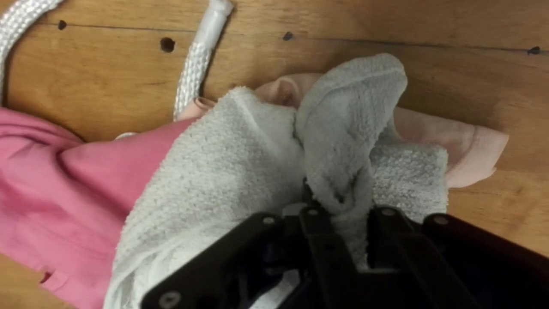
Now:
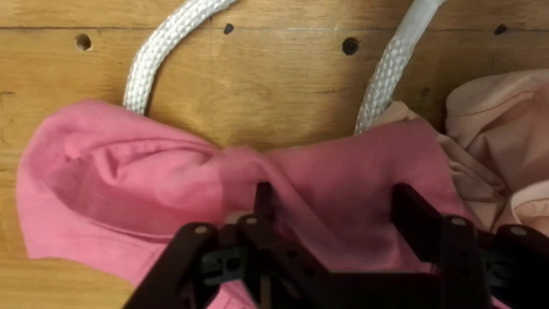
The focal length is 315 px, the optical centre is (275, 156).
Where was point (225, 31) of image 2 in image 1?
[60, 27]
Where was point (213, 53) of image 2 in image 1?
[52, 45]
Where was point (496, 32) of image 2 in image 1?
[284, 38]
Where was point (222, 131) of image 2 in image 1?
[70, 115]
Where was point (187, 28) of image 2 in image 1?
[22, 25]
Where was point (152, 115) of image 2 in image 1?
[10, 98]
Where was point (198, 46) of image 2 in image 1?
[38, 39]
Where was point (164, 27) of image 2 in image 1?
[1, 22]
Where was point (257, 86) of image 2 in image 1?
[93, 76]
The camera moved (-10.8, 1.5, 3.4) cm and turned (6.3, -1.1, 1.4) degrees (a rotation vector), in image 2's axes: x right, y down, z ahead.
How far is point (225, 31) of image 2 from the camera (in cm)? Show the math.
Same point in image 1: (60, 27)
Lens distortion: small
Corrected for the turn = (60, 27) rotated by (-6.3, 1.1, -1.4) degrees = (74, 72)
Disparity in x = 74 - 225 = -151 px
Pixels from centre = 74 - 275 = -201 px
Depth = (focal length * move right - pixels from centre * move ahead) / disparity = (315 * (-10.8) - (-201) * 3.4) / (-151) = (-3402 - (-683.4)) / (-151) = -2718.6 / (-151) = 18.0 cm
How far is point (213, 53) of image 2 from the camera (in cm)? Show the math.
Same point in image 1: (52, 45)
Lens distortion: small
Corrected for the turn = (52, 45) rotated by (-6.3, 1.1, -1.4) degrees = (65, 89)
Disparity in x = 65 - 213 = -148 px
Pixels from centre = 65 - 275 = -210 px
Depth = (focal length * move right - pixels from centre * move ahead) / disparity = (315 * (-10.8) - (-210) * 3.4) / (-148) = (-3402 - (-714)) / (-148) = -2688 / (-148) = 18.2 cm
